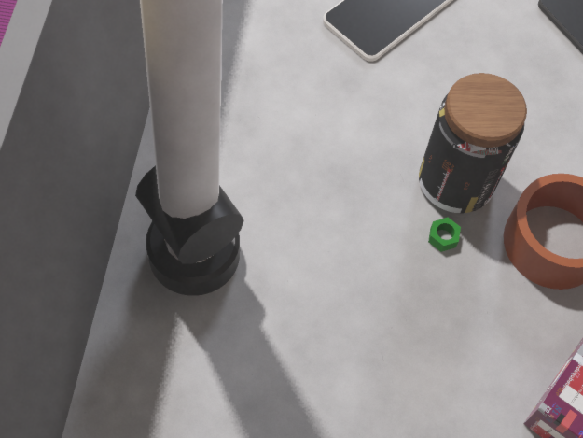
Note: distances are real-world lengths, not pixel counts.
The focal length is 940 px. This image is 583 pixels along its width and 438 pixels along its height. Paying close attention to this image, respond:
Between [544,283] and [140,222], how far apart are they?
0.367m

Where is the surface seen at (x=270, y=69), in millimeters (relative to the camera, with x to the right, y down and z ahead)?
(-21, -149, 943)

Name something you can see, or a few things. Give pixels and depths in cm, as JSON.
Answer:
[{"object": "phone", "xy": [395, 3], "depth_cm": 97.8}, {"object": "nut", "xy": [448, 227], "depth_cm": 86.3}]

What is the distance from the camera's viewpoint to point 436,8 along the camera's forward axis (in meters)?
0.978

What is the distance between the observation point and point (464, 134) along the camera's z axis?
0.770 meters

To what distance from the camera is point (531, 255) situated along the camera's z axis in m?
0.820

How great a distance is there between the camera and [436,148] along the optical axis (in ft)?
2.679

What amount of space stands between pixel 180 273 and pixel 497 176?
0.288 m

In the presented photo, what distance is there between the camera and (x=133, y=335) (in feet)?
2.656

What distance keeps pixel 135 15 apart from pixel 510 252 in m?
0.390

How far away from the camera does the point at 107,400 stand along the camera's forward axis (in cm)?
78.3

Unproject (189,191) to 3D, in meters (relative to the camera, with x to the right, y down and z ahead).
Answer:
(-0.075, -0.020, 0.696)

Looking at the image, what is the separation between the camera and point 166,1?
1.686 ft

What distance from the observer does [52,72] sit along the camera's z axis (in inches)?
23.23

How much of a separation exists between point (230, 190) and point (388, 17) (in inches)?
10.08
